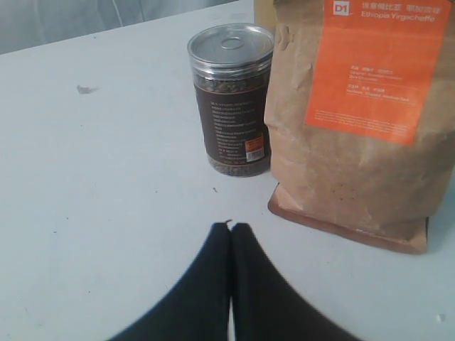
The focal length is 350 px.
If a spotlight crossed the photo starting at the right edge, would it light the orange-labelled kraft pouch after or before lighting the centre?
Answer: Before
With 12 o'clock as straight ahead, which is closer to the direction of the orange-labelled kraft pouch for a viewer at the camera looking where it looks: 9 o'clock or 3 o'clock?
Answer: 3 o'clock
